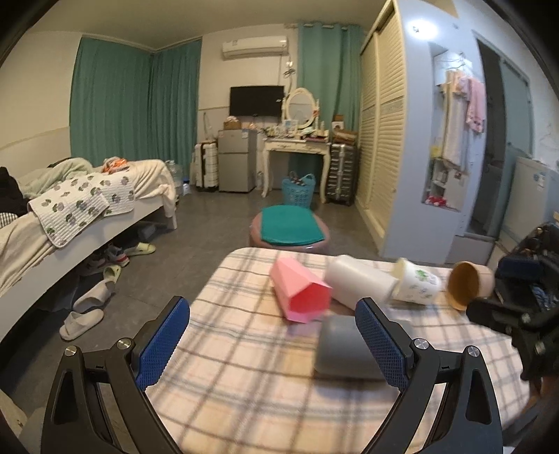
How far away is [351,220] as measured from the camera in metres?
1.980

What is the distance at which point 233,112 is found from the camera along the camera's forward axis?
8.130 feet

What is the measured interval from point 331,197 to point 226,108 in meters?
1.850

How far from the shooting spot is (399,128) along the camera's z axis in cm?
112.4

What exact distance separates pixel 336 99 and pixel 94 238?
2.787 metres

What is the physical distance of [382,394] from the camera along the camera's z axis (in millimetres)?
171

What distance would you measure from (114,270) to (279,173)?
85.57 inches

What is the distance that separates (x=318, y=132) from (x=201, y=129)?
5.493ft

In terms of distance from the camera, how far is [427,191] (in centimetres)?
111.8

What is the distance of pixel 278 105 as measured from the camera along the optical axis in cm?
235.1

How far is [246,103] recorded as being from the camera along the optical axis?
2.399 metres

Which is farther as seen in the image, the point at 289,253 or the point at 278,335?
the point at 289,253

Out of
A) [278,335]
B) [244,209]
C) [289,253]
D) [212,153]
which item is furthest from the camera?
[212,153]

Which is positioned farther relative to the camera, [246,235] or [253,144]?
[253,144]

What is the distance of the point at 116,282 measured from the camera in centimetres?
102.6

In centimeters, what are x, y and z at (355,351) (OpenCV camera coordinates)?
(8.0, 10.6, 17.4)

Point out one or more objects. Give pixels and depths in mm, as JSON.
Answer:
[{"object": "grey cup", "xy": [343, 349], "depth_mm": 177}]

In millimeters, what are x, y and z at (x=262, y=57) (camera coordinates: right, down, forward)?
(-116, -2420, 2087)
